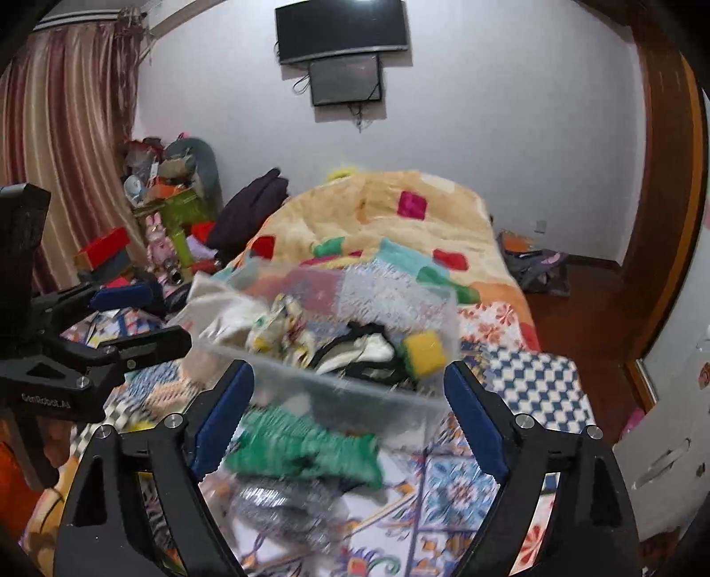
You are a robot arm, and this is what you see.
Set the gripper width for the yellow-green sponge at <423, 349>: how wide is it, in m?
about 0.029 metres
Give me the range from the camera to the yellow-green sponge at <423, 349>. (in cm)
about 19.9 centimetres
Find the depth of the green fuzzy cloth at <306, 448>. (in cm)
about 16.2 centimetres
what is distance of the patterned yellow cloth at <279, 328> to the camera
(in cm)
about 23.6 centimetres
